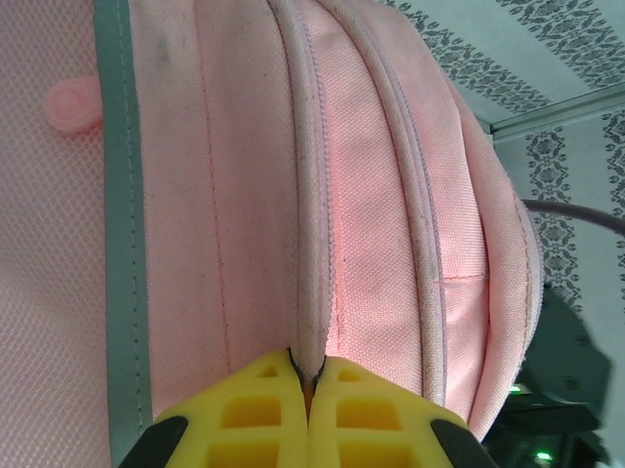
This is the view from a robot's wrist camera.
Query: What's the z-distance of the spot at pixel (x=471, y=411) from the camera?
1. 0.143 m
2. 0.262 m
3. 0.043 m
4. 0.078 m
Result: 1
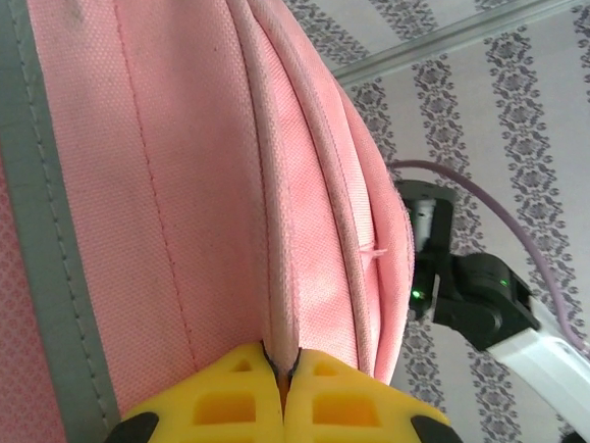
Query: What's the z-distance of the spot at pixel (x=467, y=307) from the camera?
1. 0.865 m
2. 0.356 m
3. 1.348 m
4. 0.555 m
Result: 2
